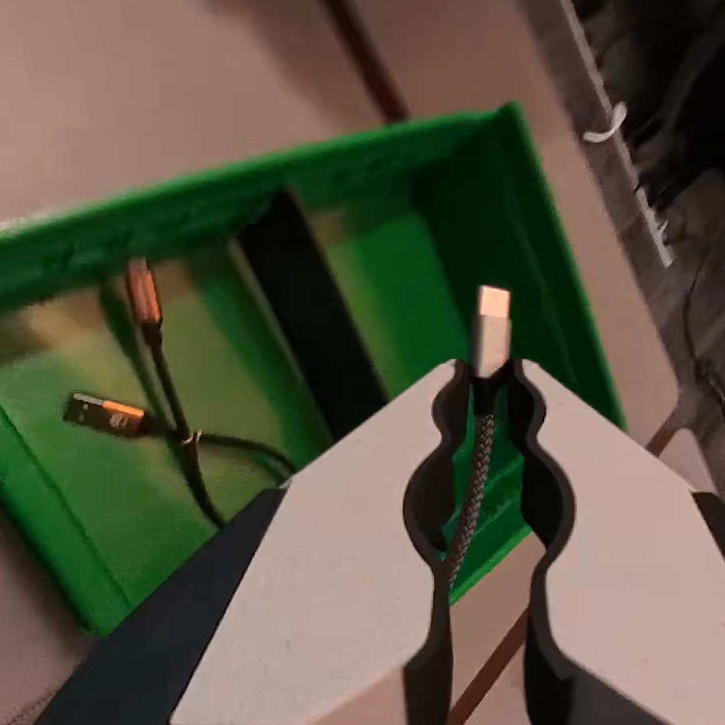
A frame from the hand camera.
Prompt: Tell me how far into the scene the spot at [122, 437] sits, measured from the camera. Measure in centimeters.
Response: 33.6 centimeters, roughly.

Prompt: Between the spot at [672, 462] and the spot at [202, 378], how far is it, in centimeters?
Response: Close to 45.1 centimeters.

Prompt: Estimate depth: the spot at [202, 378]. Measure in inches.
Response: The camera is 14.1 inches from the spot at [202, 378].

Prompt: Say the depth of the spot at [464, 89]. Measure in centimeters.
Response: Around 47.6 centimeters.

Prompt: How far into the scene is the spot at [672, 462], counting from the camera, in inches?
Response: 22.7 inches or so.

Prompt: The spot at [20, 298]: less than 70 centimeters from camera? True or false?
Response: true

